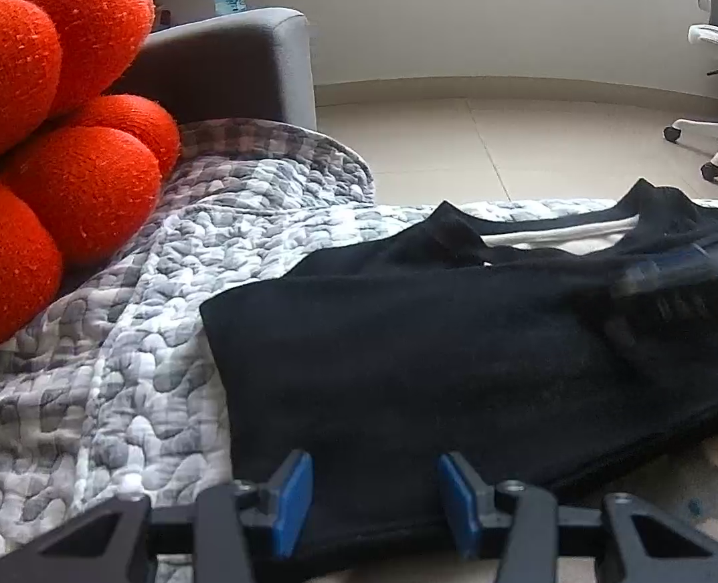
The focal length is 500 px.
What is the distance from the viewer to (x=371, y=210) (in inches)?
13.30

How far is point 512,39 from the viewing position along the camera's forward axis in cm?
174.1

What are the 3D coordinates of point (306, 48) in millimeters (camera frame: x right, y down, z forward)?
(-67, -307, 575)

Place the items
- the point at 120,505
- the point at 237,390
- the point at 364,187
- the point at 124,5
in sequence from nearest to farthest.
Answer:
the point at 120,505 < the point at 237,390 < the point at 124,5 < the point at 364,187

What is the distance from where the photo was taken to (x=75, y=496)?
0.173 metres

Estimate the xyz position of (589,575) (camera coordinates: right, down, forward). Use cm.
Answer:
(7.1, 8.5, 12.3)

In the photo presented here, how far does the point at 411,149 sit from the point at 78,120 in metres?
1.237

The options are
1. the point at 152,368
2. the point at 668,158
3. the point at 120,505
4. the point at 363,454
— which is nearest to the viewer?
the point at 120,505

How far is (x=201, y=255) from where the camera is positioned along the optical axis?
12.82 inches

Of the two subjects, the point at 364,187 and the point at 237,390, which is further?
the point at 364,187

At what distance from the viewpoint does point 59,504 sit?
0.182 metres

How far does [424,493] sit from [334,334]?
0.078m

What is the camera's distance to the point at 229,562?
69 mm

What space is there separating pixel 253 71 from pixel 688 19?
2090 millimetres

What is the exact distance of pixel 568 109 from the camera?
1741 mm

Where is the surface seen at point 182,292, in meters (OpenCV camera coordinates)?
(-0.105, -0.001, 0.286)

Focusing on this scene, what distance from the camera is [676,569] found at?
5.7 cm

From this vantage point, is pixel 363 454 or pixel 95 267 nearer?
pixel 363 454

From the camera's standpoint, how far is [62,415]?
212mm

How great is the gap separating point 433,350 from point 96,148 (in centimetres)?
27.9

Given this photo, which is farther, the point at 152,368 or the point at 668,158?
the point at 668,158

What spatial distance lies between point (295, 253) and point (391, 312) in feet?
0.323

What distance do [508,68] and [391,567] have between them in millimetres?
2039
